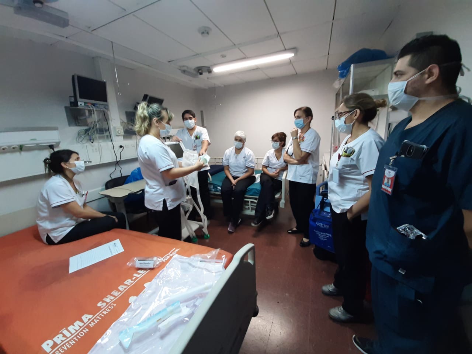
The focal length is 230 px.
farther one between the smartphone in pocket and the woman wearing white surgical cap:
the woman wearing white surgical cap
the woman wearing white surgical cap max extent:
123 cm
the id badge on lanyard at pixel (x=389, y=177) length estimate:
14 cm
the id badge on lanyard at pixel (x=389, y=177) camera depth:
88 cm
